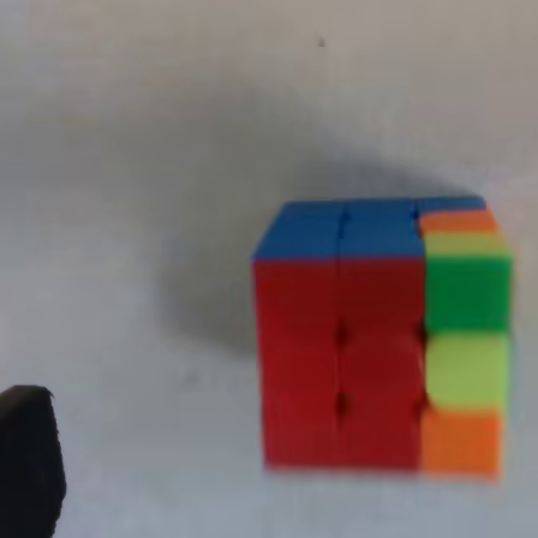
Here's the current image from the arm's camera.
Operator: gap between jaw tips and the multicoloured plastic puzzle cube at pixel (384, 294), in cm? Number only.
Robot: 3.5
